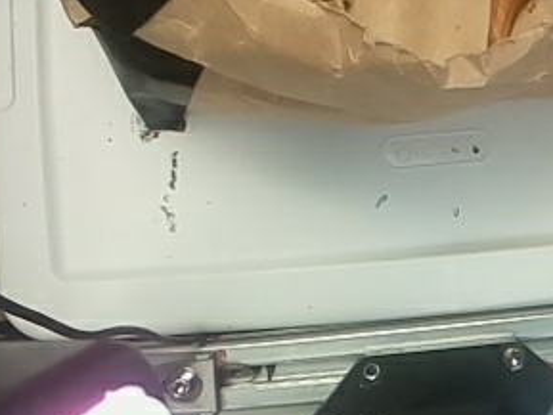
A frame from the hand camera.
the surface at 395,245 depth (from camera)	28.0 cm
dist the surface at 20,199 to the surface at 88,169	3.6 cm
d(the surface at 176,234, the surface at 280,157)	5.8 cm
